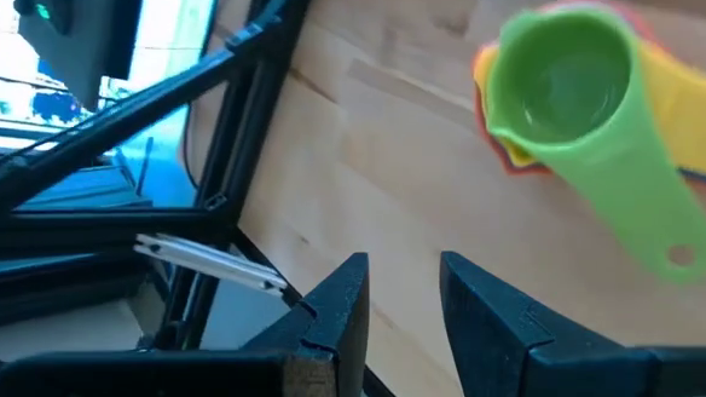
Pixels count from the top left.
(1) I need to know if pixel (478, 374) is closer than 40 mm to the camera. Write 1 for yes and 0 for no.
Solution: 0
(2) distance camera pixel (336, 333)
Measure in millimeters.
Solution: About 63 mm
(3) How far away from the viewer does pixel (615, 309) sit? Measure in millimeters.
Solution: About 216 mm
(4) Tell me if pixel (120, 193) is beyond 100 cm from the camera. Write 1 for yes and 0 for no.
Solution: 1
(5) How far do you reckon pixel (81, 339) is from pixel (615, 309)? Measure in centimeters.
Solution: About 303.0 cm
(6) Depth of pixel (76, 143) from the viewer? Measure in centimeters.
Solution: About 32.2 cm
